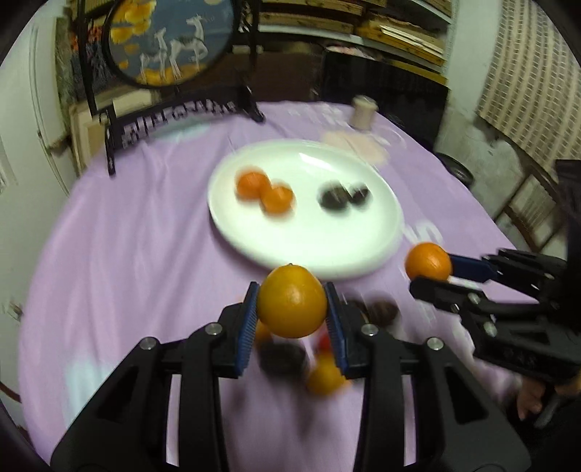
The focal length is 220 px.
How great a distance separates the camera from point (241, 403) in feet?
0.47

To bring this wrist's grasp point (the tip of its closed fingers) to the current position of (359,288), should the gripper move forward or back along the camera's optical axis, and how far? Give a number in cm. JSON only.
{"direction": "forward", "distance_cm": 10.2}

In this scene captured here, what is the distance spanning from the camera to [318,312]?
9.9 cm

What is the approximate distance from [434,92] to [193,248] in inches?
64.71

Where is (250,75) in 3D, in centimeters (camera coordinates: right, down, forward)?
(-10.1, -39.3, 46.0)

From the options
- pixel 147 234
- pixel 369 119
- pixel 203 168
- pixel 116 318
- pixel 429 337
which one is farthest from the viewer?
pixel 369 119

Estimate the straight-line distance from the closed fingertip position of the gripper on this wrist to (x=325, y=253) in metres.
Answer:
0.13

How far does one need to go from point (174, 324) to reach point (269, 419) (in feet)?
0.40

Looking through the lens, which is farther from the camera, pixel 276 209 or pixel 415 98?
pixel 415 98

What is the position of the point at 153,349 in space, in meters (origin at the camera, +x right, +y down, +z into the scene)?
(-0.049, 0.043, 0.061)

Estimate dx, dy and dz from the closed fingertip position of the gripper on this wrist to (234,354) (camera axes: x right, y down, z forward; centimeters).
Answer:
(-1.9, 0.8, -6.3)

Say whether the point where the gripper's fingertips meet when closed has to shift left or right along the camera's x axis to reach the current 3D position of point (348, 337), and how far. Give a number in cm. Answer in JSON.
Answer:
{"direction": "right", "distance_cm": 2.2}

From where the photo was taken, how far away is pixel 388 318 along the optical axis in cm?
19.1

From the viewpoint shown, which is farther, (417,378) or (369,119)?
(369,119)

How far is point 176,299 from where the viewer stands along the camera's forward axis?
0.636 feet

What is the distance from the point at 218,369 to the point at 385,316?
0.18m

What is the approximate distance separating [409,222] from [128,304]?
0.39 m

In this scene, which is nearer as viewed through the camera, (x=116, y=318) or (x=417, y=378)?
(x=417, y=378)

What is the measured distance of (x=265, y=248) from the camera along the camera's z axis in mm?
246

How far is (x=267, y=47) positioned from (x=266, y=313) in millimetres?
1317

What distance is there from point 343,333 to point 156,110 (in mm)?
532

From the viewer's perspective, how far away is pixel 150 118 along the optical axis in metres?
0.38

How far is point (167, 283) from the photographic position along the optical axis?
0.20 m

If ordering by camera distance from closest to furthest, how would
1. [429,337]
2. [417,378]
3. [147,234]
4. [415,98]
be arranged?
[417,378], [429,337], [147,234], [415,98]

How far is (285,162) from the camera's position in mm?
358

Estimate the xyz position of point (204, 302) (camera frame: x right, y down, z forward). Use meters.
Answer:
(-0.085, 0.071, 0.201)

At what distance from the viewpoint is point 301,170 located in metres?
0.36
